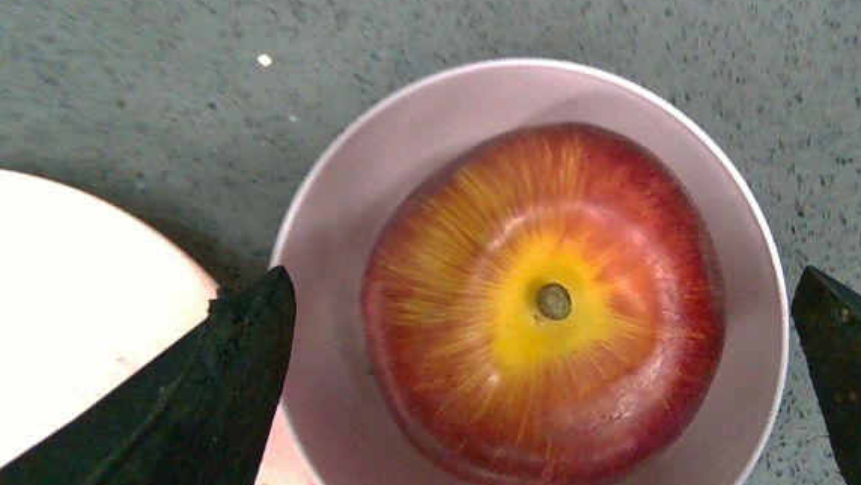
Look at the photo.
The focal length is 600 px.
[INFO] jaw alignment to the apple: Right 0.1 cm and down 1.0 cm.
